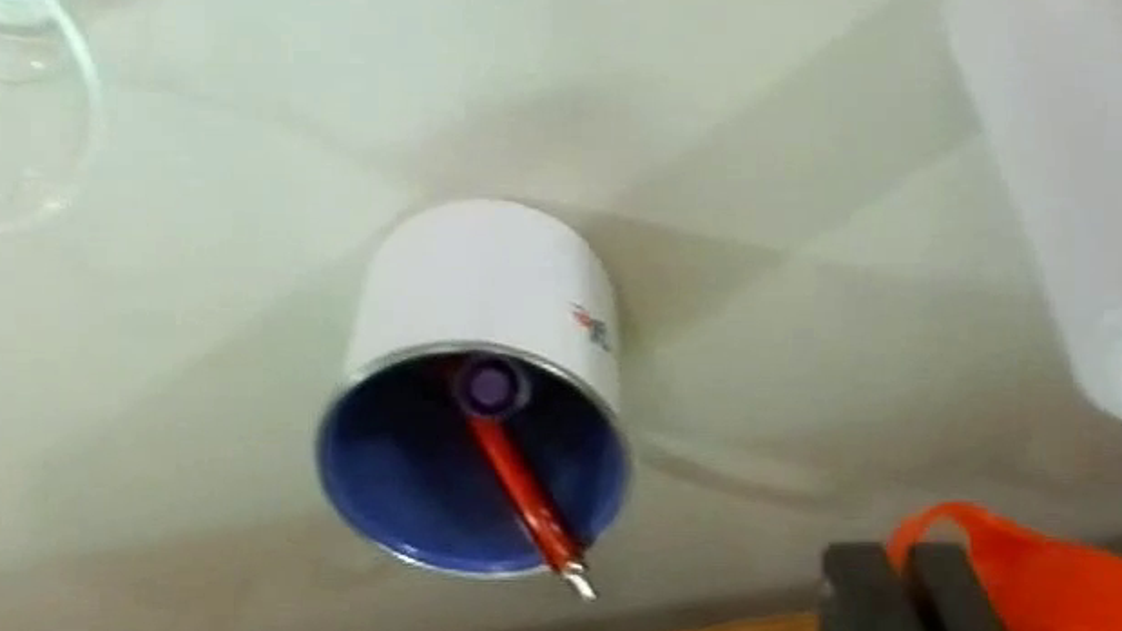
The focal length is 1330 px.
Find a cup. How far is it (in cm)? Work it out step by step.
Position in the image: (490, 291)
Edges: (437, 570), (550, 218)
Apparent size = sqrt((550 - 437)^2 + (570 - 218)^2) = 370 px
True size: about 11.9 cm
Distance = focal length * true size / apparent size = 1330 * 11.9 / 370 = 42.8 cm
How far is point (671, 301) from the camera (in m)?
0.47
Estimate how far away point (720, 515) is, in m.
0.54
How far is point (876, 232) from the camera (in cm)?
45.2
